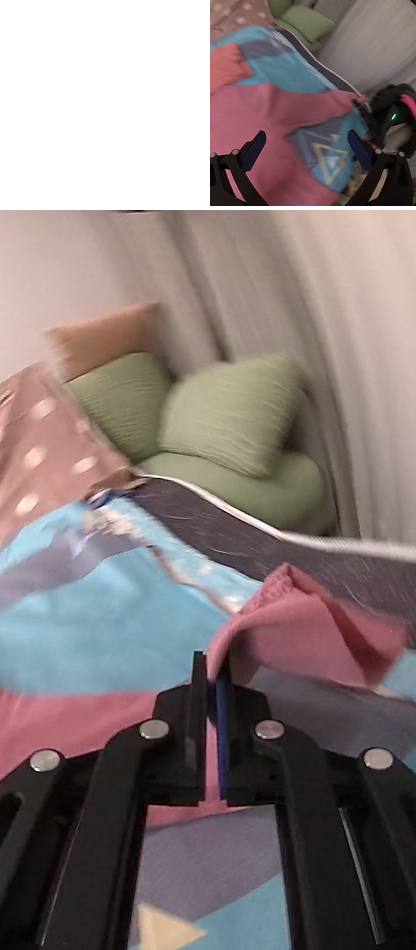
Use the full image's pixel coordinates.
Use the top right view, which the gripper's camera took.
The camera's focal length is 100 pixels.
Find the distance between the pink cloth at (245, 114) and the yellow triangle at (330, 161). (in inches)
approx. 10.5 inches
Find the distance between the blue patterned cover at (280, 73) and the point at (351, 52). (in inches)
approx. 33.3 inches
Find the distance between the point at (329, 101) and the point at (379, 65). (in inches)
approx. 29.9 inches
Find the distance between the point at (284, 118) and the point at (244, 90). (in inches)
approx. 5.5 inches
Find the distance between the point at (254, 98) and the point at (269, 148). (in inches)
approx. 5.4 inches
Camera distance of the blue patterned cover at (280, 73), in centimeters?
approx. 33.5 centimeters
